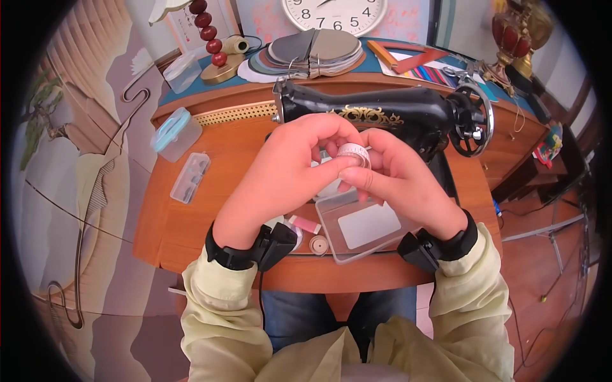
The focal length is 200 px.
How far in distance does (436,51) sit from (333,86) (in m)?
0.476

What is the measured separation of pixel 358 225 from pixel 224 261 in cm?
23.7

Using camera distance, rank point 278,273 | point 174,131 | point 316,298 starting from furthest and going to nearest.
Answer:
point 316,298 → point 174,131 → point 278,273

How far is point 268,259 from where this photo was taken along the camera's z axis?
21.6cm

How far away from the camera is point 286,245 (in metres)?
0.206

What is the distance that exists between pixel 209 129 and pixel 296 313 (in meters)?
0.556

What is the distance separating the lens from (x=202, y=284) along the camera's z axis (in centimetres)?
19.2

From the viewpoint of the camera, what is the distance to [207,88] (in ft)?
1.494

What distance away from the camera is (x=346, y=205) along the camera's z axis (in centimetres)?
35.7

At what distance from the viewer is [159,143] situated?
1.316 feet

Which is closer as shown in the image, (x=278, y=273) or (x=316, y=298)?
(x=278, y=273)

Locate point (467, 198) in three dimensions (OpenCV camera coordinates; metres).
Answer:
(0.345, 0.017, 0.330)

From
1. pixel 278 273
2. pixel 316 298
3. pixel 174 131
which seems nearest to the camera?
pixel 278 273

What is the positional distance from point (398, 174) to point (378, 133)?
4.6 centimetres

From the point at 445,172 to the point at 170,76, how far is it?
2.680ft

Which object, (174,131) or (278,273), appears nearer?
(278,273)

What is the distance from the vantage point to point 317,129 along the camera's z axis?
0.158 m

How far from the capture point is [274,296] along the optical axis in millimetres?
444

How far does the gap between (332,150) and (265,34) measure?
0.600m

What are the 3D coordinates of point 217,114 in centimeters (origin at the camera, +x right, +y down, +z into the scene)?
(-27.0, -21.9, 48.1)

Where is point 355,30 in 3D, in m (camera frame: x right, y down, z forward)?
(0.139, -0.509, 0.454)

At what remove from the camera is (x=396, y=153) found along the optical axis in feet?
0.561
